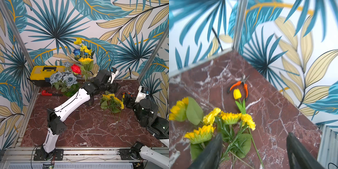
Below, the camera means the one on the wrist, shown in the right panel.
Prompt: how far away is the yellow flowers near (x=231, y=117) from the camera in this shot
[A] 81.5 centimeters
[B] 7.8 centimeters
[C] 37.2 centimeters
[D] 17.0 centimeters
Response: [C] 37.2 centimeters

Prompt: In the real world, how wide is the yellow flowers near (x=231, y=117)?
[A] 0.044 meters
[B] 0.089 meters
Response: [A] 0.044 meters

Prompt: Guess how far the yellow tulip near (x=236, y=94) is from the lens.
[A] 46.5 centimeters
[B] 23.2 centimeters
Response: [A] 46.5 centimeters

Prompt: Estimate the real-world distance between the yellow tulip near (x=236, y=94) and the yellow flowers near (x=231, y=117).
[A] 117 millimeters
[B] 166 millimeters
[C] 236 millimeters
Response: [A] 117 millimeters

